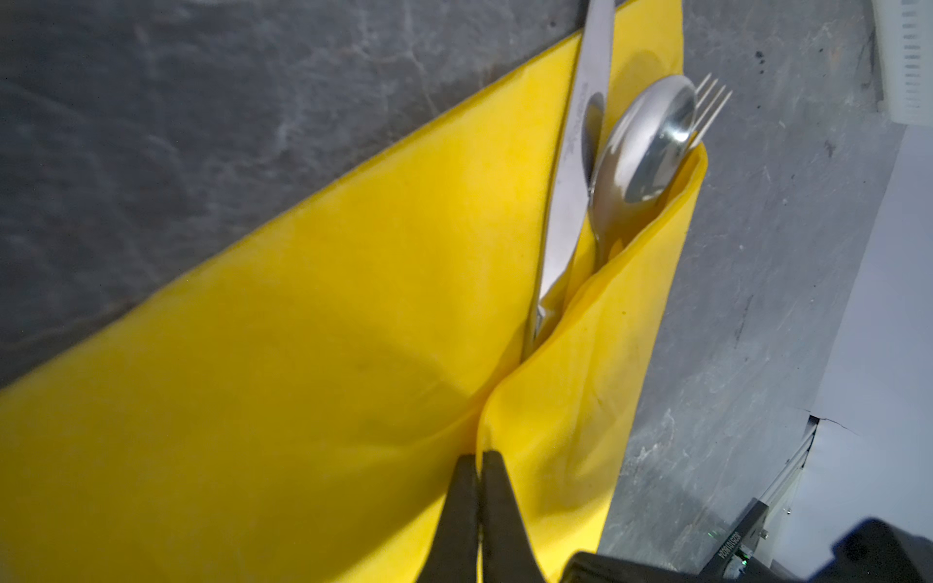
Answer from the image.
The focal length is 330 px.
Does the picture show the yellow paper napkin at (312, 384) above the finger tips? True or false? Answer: True
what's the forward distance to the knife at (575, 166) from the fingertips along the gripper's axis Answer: 3.6 cm
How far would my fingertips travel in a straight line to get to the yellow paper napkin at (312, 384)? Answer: 5.2 cm
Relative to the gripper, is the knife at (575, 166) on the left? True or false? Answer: False
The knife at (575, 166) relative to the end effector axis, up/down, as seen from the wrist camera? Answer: Up: 7.4 cm
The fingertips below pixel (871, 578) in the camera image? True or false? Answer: False
